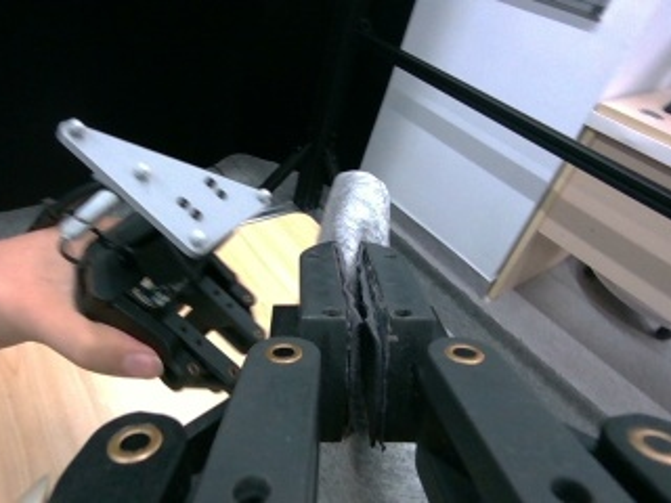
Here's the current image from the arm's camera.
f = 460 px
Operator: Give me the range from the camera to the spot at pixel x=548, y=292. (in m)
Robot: 1.778 m
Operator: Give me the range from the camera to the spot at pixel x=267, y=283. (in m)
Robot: 0.643 m
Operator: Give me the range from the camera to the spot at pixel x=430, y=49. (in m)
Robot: 1.537 m
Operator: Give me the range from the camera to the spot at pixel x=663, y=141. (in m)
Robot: 1.157 m
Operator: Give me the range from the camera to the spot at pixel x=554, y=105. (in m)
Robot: 1.301 m
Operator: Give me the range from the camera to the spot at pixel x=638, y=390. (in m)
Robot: 1.480 m
